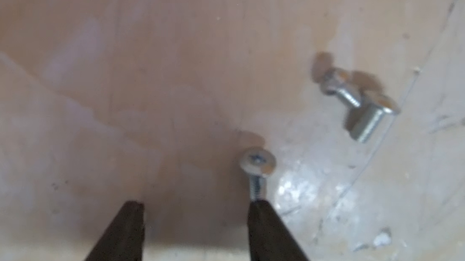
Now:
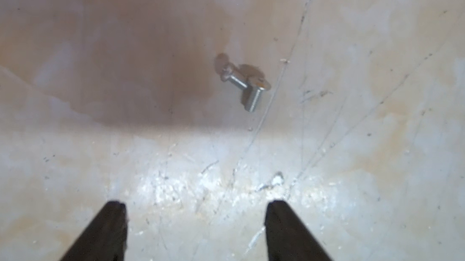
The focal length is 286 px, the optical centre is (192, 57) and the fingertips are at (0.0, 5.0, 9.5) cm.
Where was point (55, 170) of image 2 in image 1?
[67, 202]
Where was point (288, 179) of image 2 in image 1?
[398, 238]
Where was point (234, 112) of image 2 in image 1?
[331, 140]
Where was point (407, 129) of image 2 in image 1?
out of view
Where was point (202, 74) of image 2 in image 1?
[290, 80]
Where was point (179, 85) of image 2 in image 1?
[255, 94]
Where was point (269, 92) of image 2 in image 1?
[391, 114]
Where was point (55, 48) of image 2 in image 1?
[75, 27]
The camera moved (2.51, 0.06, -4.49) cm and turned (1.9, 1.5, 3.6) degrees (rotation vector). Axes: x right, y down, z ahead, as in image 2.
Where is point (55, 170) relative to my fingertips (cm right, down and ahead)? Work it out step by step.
Same point in image 1: (67, 202)
Lens distortion: small
Corrected for the turn = (67, 202) rotated by (-1.9, -1.5, -3.6) degrees = (66, 224)
Disparity in y = 224 - 170 = 54 px
Pixels from centre = 224 - 57 = 167 px
Depth = (focal length × move down - pixels from centre × move ahead) / disparity = (286 × 0.06 - 167 × (-4.49)) / 54 = (17.16 - (-749.83)) / 54 = 766.99 / 54 = 14.2 cm
Right of the camera ≈ -6.9 cm
Down from the camera ≈ 5.3 cm
Offset = (right, down, depth) - fingertips = (-6.9, 5.3, 14.2) - (0.0, 5.0, 9.5) = (-6.9, 0.3, 4.7) cm
Between the fingers? no
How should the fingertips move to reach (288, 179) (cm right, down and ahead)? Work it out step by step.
Same point in image 1: (398, 238)
Lens distortion: small
Corrected for the turn = (398, 238) rotated by (-1.9, -1.5, -3.6) degrees = (402, 235)
Disparity in x = 402 - 288 = 114 px
Pixels from centre = 402 - 192 = 210 px
Depth = (focal length × move right - pixels from centre × move ahead) / disparity = (286 × 2.51 - 210 × (-4.49)) / 114 = (717.86 - (-942.9)) / 114 = 1660.76 / 114 = 14.6 cm
Right of the camera ≈ 4.9 cm
Down from the camera ≈ 5.8 cm
Offset = (right, down, depth) - fingertips = (4.9, 5.8, 14.6) - (0.0, 5.0, 9.5) = (4.9, 0.8, 5.1) cm
Between the fingers? no
